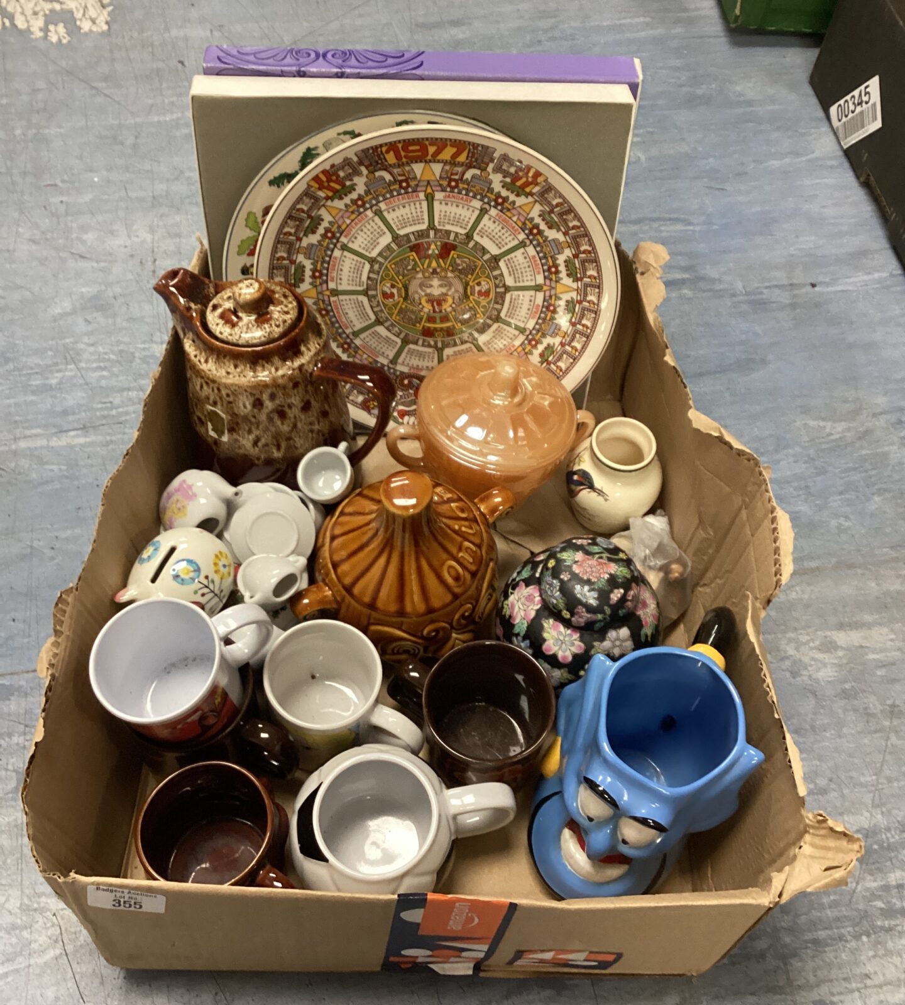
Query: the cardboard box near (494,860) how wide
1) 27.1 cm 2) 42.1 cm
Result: 2)
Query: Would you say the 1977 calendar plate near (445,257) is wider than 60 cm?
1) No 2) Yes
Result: 1)
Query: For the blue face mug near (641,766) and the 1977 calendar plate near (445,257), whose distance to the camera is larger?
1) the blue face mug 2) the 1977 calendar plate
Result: 2)
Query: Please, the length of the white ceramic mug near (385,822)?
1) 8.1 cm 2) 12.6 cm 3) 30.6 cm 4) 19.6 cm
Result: 2)
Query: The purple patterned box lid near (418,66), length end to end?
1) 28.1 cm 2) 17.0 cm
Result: 1)
